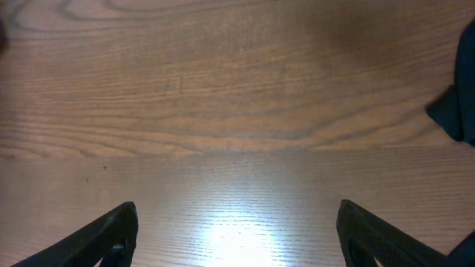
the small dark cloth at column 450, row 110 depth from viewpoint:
24.7 centimetres.
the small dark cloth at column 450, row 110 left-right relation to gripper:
Right.
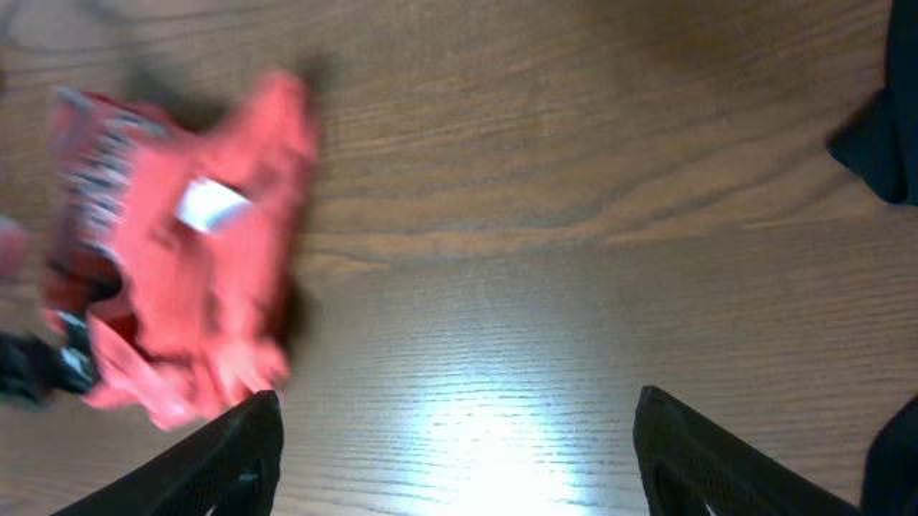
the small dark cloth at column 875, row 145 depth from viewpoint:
23.4 centimetres.
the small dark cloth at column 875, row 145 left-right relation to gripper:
Right.
